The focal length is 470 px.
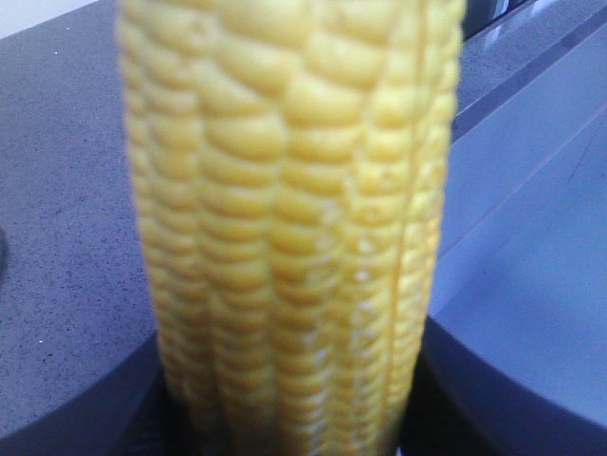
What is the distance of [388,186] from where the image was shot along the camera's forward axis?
6.7 cm

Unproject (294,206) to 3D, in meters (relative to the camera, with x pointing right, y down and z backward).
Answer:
(0.000, 0.000, -0.064)

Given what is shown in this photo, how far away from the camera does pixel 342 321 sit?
7.3cm

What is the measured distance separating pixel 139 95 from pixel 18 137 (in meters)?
0.541

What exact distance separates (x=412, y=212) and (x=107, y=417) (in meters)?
0.055

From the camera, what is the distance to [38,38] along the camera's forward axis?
2.197ft

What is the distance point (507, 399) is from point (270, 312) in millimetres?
38

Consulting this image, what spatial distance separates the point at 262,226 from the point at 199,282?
15 millimetres

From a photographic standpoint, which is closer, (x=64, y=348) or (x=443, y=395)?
(x=443, y=395)

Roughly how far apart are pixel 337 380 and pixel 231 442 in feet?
0.080

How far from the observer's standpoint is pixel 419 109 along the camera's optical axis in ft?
0.212

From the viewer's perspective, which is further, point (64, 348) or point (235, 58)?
point (64, 348)

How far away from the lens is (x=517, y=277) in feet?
3.860

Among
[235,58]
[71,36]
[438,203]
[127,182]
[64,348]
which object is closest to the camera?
[235,58]

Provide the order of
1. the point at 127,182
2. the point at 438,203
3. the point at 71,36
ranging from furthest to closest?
the point at 71,36, the point at 127,182, the point at 438,203

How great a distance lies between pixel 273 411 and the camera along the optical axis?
8.0 cm

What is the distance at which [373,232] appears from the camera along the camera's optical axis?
68 millimetres

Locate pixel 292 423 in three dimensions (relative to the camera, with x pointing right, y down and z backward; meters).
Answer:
(0.000, 0.037, -0.081)

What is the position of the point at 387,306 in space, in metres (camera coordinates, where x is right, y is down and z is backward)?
(0.016, 0.016, -0.075)

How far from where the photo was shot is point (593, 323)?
3.649ft

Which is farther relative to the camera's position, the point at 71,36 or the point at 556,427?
the point at 71,36

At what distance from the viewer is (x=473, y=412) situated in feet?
0.224
